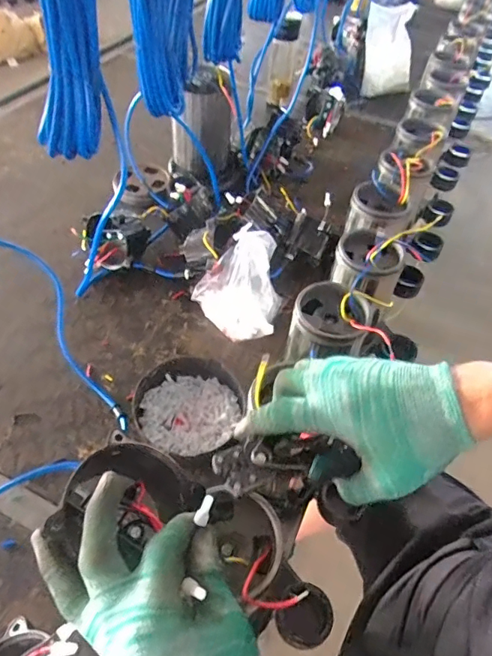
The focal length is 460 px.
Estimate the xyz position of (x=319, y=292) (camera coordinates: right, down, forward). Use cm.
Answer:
(9.1, -4.4, 56.6)

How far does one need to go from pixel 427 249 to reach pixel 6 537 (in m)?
0.77

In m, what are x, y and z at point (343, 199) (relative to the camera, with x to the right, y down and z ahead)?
(0.212, -0.280, 0.998)

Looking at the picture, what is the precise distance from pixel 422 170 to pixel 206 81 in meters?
0.40

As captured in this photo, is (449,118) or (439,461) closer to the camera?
(439,461)

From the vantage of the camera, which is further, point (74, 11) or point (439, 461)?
point (74, 11)

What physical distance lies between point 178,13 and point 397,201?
0.39 metres

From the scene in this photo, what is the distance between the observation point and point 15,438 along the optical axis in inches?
23.51

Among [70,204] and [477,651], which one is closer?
[477,651]

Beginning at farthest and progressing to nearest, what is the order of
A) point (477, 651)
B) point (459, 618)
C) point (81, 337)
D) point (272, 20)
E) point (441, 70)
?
1. point (441, 70)
2. point (272, 20)
3. point (81, 337)
4. point (459, 618)
5. point (477, 651)

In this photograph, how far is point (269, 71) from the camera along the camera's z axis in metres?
1.22

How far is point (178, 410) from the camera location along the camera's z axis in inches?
24.50

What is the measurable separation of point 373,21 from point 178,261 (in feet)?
3.06

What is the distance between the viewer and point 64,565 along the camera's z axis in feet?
1.00

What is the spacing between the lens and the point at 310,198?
1.03 meters

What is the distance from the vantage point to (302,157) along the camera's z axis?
1.03m

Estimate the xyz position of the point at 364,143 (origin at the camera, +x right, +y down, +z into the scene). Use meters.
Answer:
(0.295, -0.460, 1.144)

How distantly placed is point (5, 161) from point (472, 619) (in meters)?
1.11

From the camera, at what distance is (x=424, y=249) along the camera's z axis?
0.82 meters

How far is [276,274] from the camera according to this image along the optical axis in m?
0.79

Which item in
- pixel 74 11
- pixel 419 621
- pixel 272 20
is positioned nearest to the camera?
pixel 419 621

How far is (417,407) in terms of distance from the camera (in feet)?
1.05

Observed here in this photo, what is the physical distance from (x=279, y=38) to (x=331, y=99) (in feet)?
0.63
